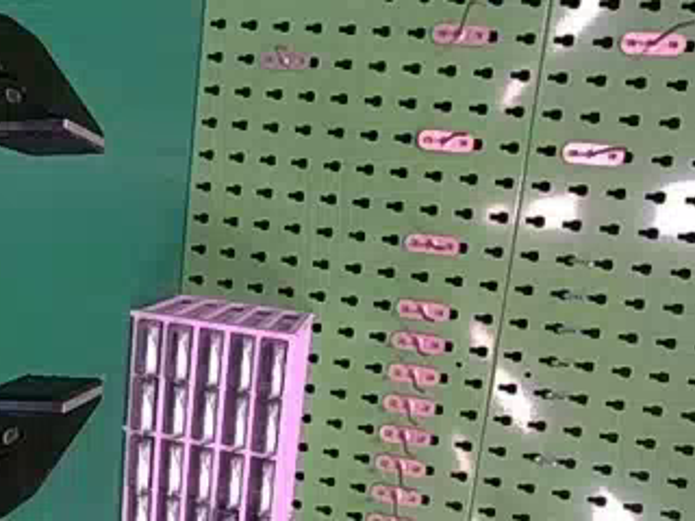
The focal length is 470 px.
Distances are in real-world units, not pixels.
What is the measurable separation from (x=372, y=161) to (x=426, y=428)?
0.413 meters

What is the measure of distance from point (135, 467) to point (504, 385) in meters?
0.539

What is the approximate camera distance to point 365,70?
689mm

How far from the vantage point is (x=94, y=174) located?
1.565 ft

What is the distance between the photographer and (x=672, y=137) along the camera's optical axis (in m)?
0.670

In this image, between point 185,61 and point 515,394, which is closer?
point 185,61

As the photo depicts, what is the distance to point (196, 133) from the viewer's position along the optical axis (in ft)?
2.342

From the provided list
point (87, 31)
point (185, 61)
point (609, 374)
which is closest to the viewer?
point (87, 31)

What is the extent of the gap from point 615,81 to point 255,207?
1.744 feet

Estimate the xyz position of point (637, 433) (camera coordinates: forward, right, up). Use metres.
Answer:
(0.708, 0.414, -0.248)

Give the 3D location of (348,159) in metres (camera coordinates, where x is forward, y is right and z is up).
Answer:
(0.702, 0.000, 0.150)

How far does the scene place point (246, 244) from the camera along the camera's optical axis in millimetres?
723

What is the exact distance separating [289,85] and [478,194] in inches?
12.63

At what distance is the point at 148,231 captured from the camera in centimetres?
60.9

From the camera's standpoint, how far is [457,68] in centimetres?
68.3

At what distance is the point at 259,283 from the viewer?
2.381 ft

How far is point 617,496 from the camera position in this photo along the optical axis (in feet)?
2.355

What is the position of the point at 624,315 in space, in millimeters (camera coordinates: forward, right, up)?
(695, 387, -78)

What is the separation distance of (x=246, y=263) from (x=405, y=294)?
0.814ft

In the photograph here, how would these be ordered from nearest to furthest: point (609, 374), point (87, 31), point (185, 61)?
point (87, 31) < point (185, 61) < point (609, 374)

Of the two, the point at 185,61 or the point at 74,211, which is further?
the point at 185,61

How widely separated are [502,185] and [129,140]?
51.2cm

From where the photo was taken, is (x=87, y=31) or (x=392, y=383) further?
(x=392, y=383)
